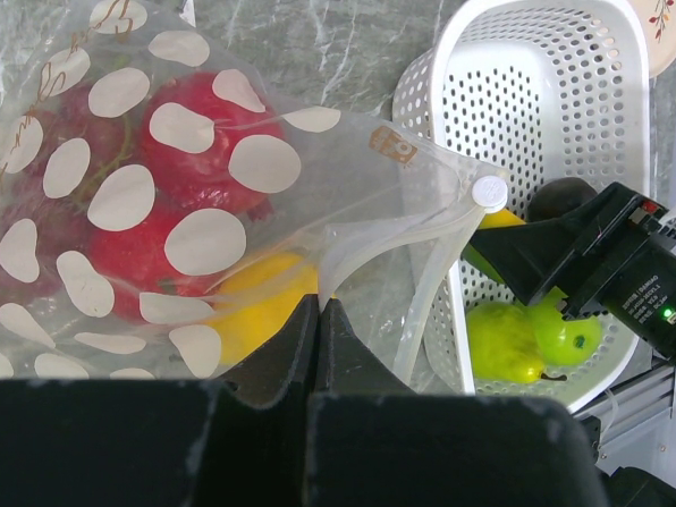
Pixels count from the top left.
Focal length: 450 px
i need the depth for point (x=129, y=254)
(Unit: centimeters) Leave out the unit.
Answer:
19.2
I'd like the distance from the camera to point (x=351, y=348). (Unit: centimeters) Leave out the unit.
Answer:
9.8
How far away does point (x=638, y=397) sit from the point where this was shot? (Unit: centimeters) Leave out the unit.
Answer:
62.7
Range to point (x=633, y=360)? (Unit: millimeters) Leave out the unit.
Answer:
611
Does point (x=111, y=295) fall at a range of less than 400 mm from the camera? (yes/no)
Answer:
Yes
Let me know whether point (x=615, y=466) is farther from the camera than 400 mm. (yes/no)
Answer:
Yes
